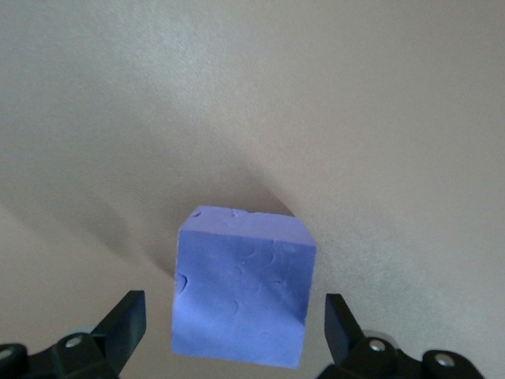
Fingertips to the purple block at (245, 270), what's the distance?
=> 1.7 in
